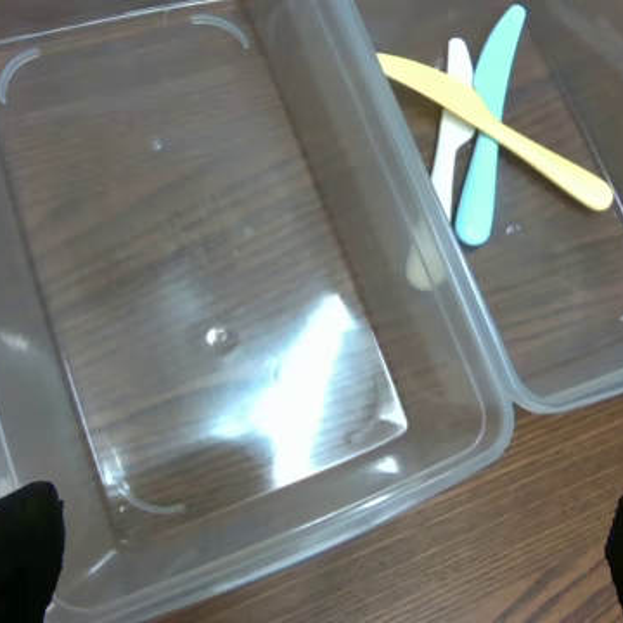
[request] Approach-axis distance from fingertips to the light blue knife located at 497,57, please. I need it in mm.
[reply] 330 mm
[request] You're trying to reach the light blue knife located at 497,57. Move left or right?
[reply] Right
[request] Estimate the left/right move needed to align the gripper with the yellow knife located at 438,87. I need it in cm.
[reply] 6.0 cm right
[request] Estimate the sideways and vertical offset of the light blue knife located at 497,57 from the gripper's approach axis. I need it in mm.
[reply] 101 mm right, 61 mm up
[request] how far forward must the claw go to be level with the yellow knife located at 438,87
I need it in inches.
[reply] 11.9 in
